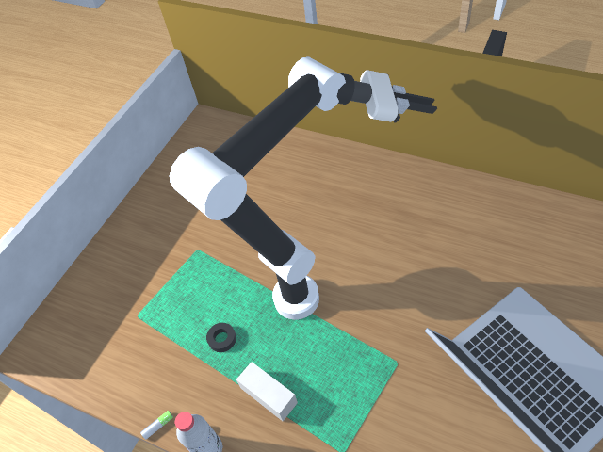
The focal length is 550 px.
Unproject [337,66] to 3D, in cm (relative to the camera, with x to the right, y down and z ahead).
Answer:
(8.8, -39.0, 135.3)

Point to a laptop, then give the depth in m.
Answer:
(542, 374), 1.083 m

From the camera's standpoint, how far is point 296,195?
4.735 feet

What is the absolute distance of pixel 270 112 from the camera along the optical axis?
0.940m

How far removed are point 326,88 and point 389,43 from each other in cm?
27.5

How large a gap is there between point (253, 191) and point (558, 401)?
859 millimetres

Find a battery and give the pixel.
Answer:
(156, 425)

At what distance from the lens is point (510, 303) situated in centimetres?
118.1

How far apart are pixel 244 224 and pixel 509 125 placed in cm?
72.1

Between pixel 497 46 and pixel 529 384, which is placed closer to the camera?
pixel 529 384

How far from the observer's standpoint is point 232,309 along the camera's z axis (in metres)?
1.261

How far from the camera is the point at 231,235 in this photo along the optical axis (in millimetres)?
1388

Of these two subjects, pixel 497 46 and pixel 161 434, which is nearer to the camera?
pixel 161 434

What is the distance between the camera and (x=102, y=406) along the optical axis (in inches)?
45.69

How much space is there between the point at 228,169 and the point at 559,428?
77.5cm

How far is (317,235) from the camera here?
4.457 ft

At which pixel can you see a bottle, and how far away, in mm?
(197, 433), 965 mm

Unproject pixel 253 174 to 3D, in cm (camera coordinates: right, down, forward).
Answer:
(-12.9, -13.9, 150.3)

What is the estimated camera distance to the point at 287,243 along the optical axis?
104.2 centimetres
